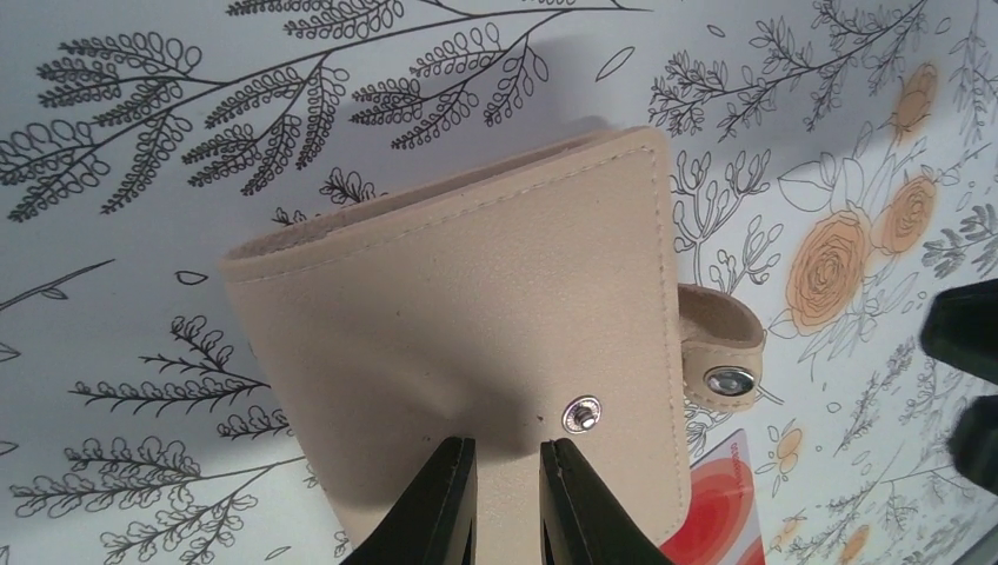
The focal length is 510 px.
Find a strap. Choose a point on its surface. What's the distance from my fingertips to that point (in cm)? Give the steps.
Where the fingertips would meet: pixel (511, 465), depth ≈ 9.5 cm
Strap: pixel (718, 323), depth ≈ 11.2 cm
Forward = object depth - fingertip depth = 11.2 - 9.5 = 1.7 cm
Right of the fingertips ≈ 4.6 cm
Down from the fingertips ≈ -2.5 cm
Total distance = √(forward² + right² + down²) = √(1.7² + 4.6² + (-2.5)²) = 5.5 cm
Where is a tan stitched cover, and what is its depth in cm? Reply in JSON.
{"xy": [466, 303], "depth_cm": 8.3}
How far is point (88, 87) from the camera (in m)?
0.069
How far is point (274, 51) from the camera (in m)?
0.077
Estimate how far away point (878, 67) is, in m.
0.140
